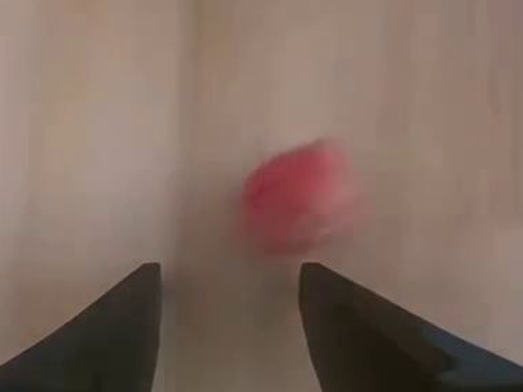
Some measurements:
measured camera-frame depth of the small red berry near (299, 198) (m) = 0.120
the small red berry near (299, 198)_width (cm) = 3.3
